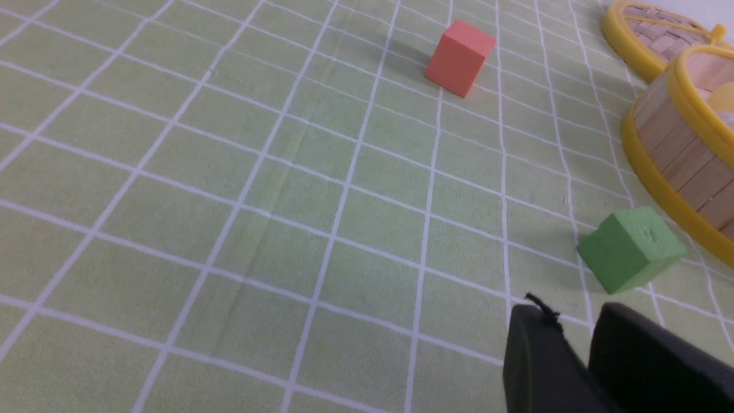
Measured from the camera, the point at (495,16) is 508 mm away.
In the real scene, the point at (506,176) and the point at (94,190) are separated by 236 mm, point to point.
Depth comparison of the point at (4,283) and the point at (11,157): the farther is the point at (11,157).
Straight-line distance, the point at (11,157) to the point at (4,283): 65 mm.
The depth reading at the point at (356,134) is 315 mm.
